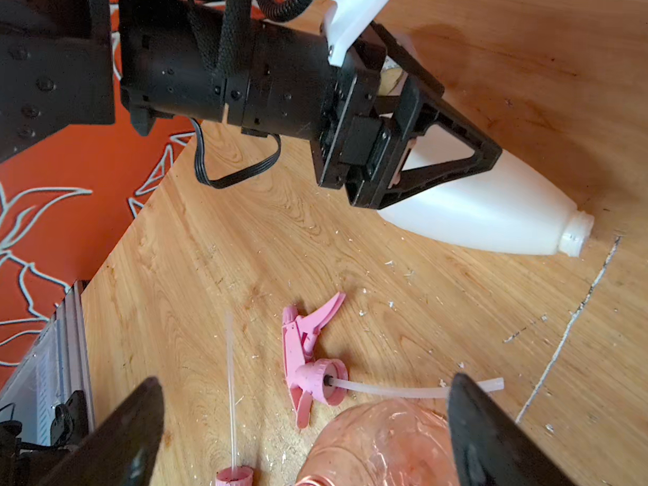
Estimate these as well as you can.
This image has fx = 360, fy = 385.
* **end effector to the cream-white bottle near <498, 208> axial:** 122mm
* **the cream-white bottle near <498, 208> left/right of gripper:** right
